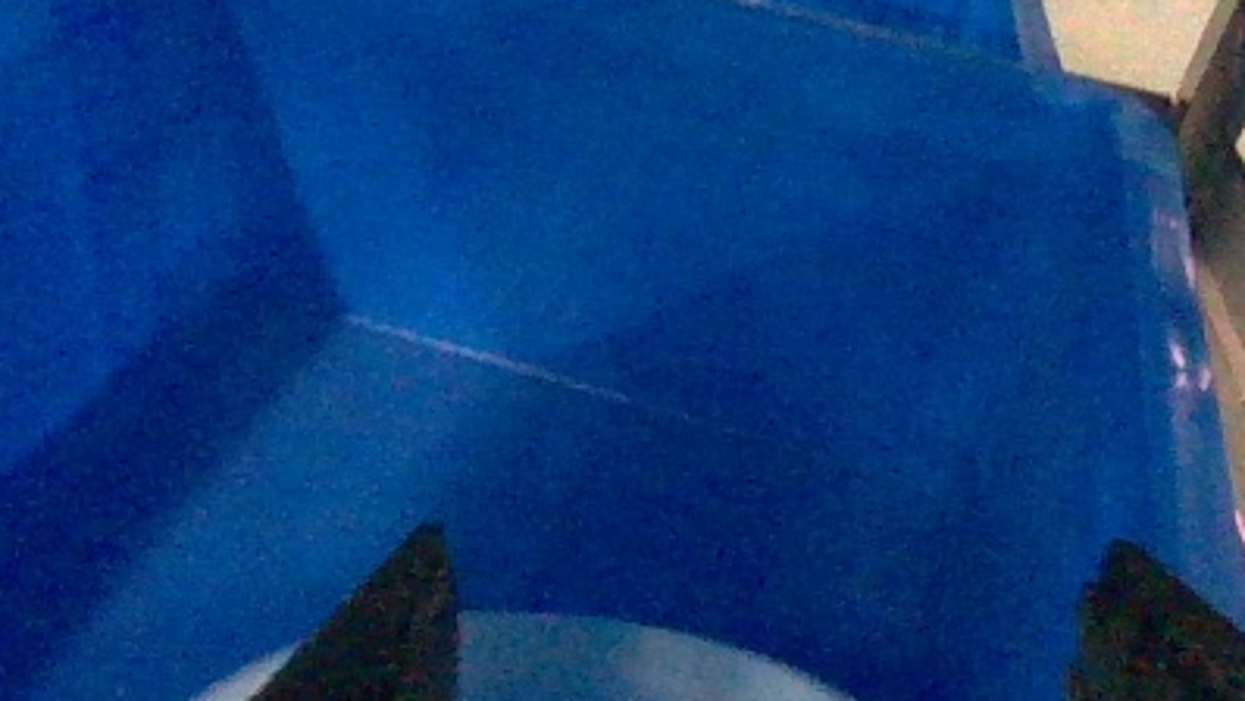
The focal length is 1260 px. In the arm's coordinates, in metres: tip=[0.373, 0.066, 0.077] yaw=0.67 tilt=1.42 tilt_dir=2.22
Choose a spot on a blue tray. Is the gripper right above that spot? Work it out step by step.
Blue tray: pixel (680, 505)
Where the gripper would land: below the image
Gap right in the image ≈ 0.024 m
Gap up in the image ≈ 0.225 m
Image right, in the arm's axes = (cos(yaw), sin(yaw)) = (cos(0.67), sin(0.67)) = (0.784, 0.621)
Image up, in the arm's axes = (-sin(yaw), cos(yaw)) = (-0.621, 0.784)
Move = gap right × image right + gap up × image up = 0.024 × (0.784, 0.621) + 0.225 × (-0.621, 0.784) = (-0.121, 0.191) m
Goal = tip + move = (0.373, 0.066) + (-0.121, 0.191) = (0.252, 0.257) m
Distance to move = √((-0.121)² + 0.191²) = 0.226 m
Lined up (within 0.02 m)? 0.226 ≥ 0.02, so no
